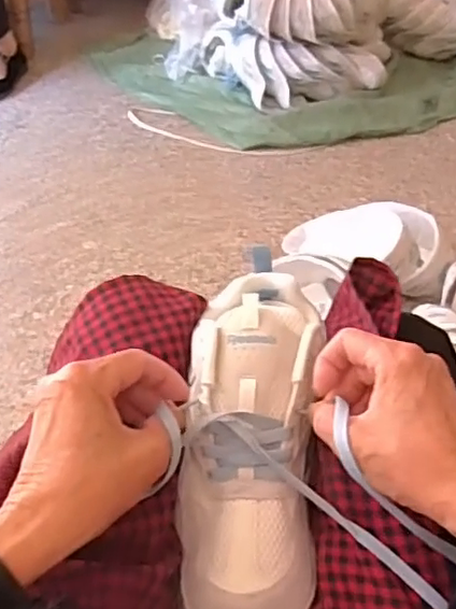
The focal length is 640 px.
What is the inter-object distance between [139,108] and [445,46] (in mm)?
813

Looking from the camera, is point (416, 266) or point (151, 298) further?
point (416, 266)

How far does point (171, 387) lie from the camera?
41.0 cm

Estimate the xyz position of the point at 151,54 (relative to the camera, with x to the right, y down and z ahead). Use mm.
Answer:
(-204, -665, 1693)

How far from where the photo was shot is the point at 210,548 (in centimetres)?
39.9

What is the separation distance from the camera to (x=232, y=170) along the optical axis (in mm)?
1355

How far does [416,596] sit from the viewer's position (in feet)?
1.226

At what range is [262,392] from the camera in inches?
16.79

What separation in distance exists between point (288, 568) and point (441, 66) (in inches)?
63.27

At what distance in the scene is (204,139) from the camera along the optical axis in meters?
1.430

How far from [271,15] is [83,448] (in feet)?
4.069

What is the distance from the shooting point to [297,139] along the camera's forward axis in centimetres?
141.1

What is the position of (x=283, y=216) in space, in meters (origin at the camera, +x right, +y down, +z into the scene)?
(0.108, -0.172, 1.249)

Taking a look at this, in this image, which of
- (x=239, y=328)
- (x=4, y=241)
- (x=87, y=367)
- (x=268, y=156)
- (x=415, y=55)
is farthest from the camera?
(x=415, y=55)

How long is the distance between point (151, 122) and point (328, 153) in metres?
0.424

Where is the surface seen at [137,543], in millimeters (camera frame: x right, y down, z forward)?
(-55, 145, 400)

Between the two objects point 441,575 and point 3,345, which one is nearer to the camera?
point 441,575

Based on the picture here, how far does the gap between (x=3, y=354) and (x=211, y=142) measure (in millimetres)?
667

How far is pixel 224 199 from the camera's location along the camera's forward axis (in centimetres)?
128.9

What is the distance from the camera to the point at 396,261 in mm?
1032

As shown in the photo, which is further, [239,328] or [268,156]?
[268,156]

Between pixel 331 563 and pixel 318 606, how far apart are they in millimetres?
25

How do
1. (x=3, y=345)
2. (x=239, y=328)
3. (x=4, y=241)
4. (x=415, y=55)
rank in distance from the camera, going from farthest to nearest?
(x=415, y=55), (x=4, y=241), (x=3, y=345), (x=239, y=328)
